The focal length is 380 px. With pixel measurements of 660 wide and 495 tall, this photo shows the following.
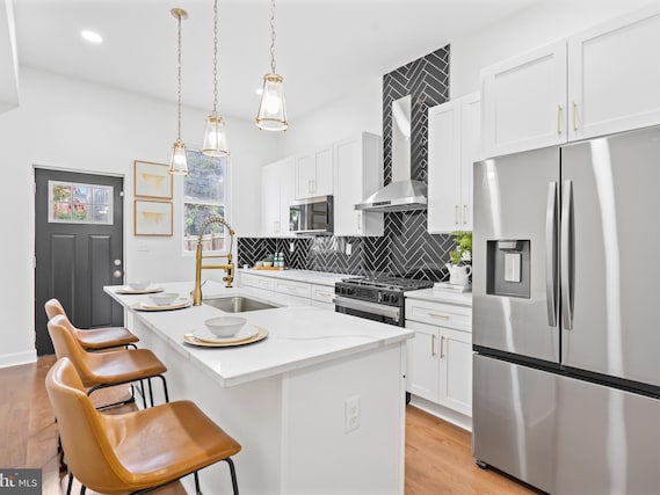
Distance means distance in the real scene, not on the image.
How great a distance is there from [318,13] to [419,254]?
225 cm

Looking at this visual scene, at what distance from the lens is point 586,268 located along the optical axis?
1.77 m

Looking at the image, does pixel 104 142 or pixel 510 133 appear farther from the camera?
pixel 104 142

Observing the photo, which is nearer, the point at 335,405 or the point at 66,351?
the point at 335,405

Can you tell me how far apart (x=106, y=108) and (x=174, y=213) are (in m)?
1.41

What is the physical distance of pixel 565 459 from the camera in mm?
1822

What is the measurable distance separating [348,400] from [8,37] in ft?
11.1

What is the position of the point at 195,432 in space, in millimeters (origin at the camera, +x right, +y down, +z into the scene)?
(-477, 659, 1335)

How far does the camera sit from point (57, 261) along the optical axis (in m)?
4.18

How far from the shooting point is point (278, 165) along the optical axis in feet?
17.0

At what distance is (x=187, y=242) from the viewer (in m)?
5.04

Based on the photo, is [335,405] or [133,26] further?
[133,26]

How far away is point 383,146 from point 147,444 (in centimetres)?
345

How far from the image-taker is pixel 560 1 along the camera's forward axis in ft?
8.65

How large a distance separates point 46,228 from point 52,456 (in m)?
2.77

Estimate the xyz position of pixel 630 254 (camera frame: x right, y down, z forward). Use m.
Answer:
(1.32, 0.03, 1.64)

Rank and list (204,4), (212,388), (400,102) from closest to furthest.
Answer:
(212,388), (204,4), (400,102)

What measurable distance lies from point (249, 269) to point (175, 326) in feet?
12.0

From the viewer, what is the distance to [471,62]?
320cm

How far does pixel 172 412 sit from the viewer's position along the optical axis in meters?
1.47

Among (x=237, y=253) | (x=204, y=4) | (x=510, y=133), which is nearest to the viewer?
(x=510, y=133)

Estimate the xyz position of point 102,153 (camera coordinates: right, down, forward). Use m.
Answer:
(-2.63, -1.09, 4.36)

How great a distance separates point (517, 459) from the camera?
2.01 m
